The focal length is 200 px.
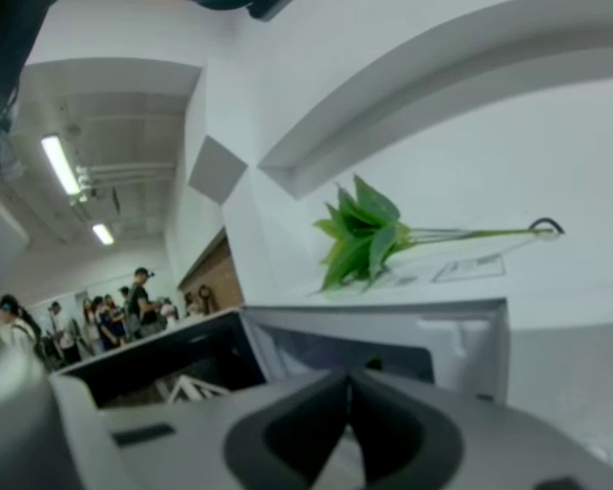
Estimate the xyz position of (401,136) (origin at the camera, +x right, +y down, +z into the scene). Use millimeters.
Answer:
(255, -319, 493)

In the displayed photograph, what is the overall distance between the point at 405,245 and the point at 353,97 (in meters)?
0.52

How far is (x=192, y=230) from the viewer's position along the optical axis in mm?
2025

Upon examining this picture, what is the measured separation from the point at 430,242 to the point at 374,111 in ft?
1.78

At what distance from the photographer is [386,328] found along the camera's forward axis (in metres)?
0.11

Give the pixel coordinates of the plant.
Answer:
[361, 239]

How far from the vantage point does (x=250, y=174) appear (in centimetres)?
76.2

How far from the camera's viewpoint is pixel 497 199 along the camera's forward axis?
327 millimetres

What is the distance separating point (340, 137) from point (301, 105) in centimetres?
17.3

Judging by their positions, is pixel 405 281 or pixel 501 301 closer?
pixel 501 301

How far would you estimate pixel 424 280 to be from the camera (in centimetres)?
11.9

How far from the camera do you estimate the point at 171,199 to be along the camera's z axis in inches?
121.75

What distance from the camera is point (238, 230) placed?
3.012ft

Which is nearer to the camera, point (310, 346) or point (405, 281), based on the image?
point (405, 281)

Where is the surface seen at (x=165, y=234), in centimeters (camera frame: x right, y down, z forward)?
(-348.5, -33.9, 457.2)

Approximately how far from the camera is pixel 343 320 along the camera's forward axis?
5.43 inches

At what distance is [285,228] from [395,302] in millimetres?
708

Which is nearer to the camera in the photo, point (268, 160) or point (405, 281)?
point (405, 281)
